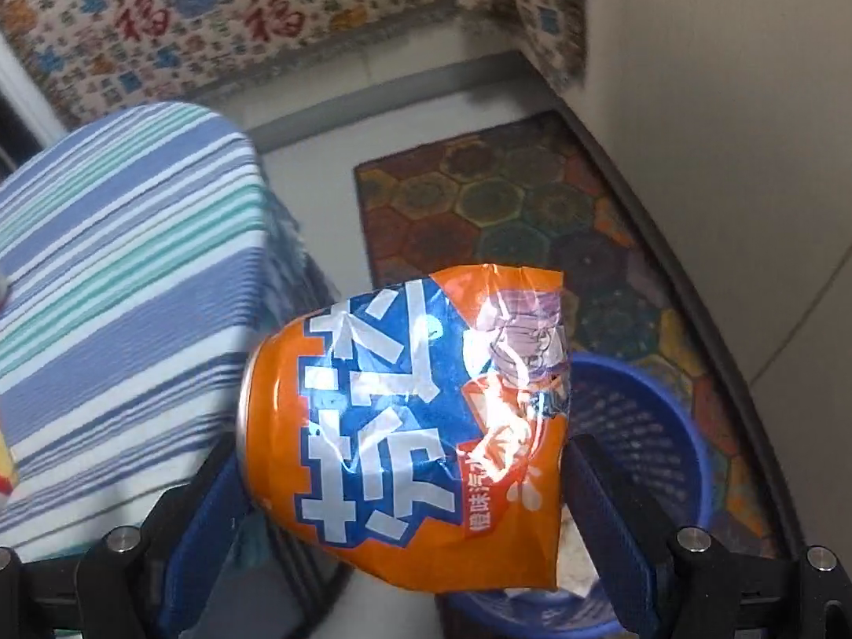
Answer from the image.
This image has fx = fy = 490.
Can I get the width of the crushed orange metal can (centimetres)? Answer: Approx. 7.1cm
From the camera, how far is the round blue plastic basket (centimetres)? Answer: Approx. 37.7cm
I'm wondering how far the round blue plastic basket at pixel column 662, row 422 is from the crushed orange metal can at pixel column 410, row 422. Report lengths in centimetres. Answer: Approx. 36.2cm
